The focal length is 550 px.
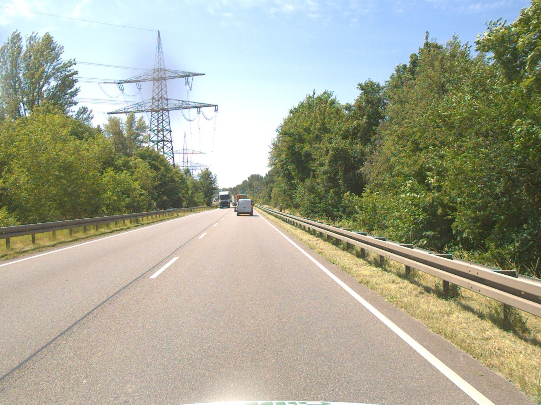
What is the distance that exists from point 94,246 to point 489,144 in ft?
40.8

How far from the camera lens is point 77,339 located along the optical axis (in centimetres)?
601

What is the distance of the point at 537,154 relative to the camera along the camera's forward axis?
12.2 meters

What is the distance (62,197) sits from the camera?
32.5 m

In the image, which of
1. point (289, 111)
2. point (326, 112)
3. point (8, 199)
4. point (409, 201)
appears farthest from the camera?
point (289, 111)

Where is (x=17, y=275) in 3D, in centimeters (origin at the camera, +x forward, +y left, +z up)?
(1101, 514, -142)

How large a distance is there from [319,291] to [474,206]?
8.36 m

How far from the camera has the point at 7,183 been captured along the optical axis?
31.8m

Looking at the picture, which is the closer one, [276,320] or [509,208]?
[276,320]

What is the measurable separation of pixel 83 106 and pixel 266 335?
58.3 meters

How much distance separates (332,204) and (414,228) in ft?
81.7

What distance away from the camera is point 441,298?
323 inches

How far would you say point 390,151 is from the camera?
26100 millimetres

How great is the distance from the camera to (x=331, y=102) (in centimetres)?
6490

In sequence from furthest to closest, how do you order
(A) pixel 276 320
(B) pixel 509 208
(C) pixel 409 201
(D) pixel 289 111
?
(D) pixel 289 111, (C) pixel 409 201, (B) pixel 509 208, (A) pixel 276 320

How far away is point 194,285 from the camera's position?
992cm

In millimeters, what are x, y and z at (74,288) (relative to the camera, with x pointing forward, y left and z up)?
(9446, 3410, -1433)

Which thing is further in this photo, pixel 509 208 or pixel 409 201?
pixel 409 201

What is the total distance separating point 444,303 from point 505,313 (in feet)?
4.31

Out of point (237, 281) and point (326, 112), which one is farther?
point (326, 112)

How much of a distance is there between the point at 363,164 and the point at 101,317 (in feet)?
95.7

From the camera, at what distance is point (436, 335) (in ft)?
21.0

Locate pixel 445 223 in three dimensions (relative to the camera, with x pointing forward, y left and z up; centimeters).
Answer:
(1791, -569, -67)
